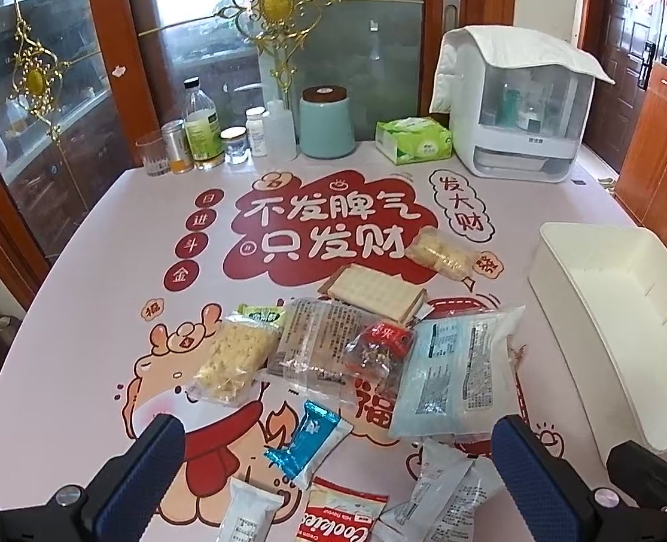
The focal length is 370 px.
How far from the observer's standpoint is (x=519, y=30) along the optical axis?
461 millimetres

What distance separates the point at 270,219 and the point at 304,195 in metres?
0.080

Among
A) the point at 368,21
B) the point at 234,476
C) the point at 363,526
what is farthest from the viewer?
the point at 368,21

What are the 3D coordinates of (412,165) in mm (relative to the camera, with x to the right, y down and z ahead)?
(148, -202, 670)

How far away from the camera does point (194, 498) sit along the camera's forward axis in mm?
270

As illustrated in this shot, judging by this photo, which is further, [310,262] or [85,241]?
[85,241]

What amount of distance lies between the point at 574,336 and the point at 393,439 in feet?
0.733

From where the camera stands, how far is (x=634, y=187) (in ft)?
5.178

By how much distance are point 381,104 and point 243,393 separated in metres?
0.648

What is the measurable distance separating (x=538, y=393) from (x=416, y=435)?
0.149m

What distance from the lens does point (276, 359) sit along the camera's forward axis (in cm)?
34.1

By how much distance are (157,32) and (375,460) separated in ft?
2.702

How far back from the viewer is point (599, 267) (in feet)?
1.462

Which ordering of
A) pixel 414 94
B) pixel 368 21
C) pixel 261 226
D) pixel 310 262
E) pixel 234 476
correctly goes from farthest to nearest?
pixel 414 94, pixel 368 21, pixel 261 226, pixel 310 262, pixel 234 476

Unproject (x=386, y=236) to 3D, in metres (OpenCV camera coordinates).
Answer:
(0.074, -0.049, 0.516)

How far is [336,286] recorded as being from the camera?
43.3 centimetres

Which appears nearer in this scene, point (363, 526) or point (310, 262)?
point (363, 526)

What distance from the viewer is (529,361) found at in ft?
1.176

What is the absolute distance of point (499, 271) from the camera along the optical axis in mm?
460

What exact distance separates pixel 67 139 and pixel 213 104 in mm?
1074

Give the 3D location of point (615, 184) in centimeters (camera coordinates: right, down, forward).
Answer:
(173.4, -59.8, 175.5)

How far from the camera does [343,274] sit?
1.455 feet

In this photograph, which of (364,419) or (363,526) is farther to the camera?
(364,419)
